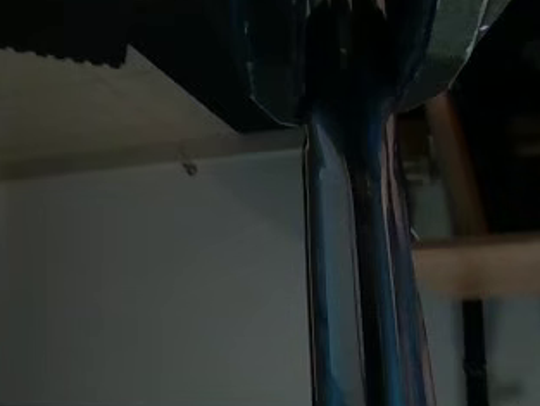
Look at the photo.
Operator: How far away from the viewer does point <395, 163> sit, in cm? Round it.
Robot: Around 9 centimetres
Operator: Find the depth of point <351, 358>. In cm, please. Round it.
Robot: Around 9 centimetres
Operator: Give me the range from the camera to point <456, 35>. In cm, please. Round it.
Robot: Around 9 centimetres
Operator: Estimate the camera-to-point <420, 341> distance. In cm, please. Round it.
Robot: Around 9 centimetres
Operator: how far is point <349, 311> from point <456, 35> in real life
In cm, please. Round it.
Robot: Around 4 centimetres
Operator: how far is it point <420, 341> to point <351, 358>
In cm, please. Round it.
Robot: Around 1 centimetre
